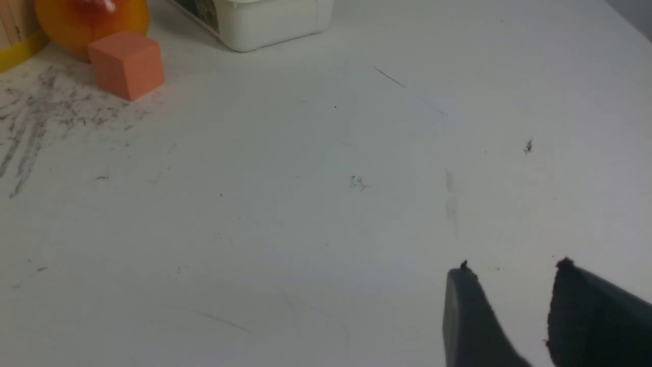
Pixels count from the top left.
Q: Which of point <527, 188> and point <364, 310> is at the greater distance from the camera? Tell me briefly.
A: The more distant is point <527, 188>.
Q: hey which is further back, point <119, 130> or point <427, 265>
Tell me briefly.
A: That's point <119, 130>.
Q: Could you tell me how far apart point <364, 310> and point <427, 265> really are? (in cm) Tell me briefly.
A: It comes to 5.0 cm.
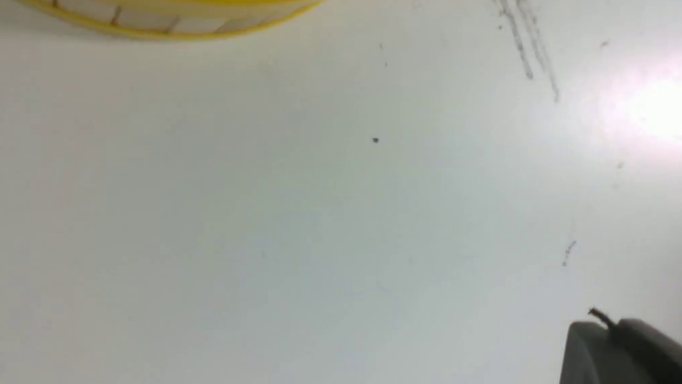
Q: hey which is further back, point <571, 228> or point <323, 310>
Tell me briefly.
A: That's point <571, 228>.
Q: Could you tell me how far apart point <323, 310> and point <284, 174> really are? (in cm) Tell me briefly.
A: It comes to 6.9 cm.
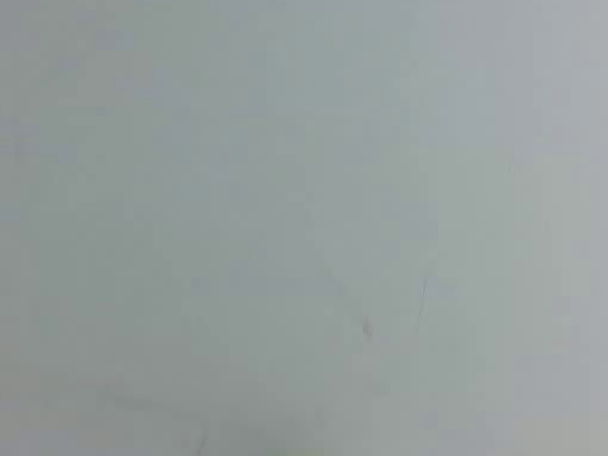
Q: Could you tell me how far apart point <390, 181> and point <375, 206> really are? (in cm) Tell me briefly.
A: It comes to 2.1 cm.
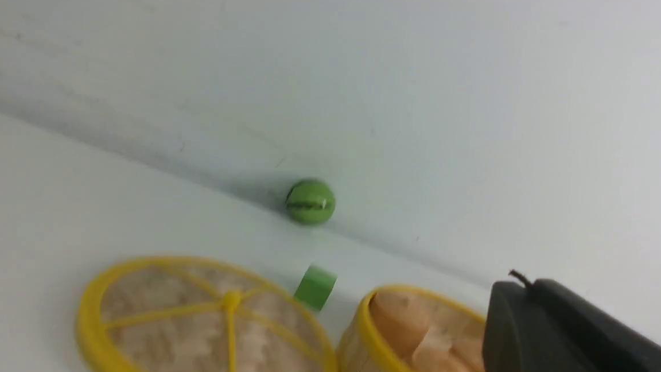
Q: Could you tell me how far apart point <470, 335> and point <150, 23> really are? (in cm) Tell me briefly.
A: It comes to 57.6 cm.
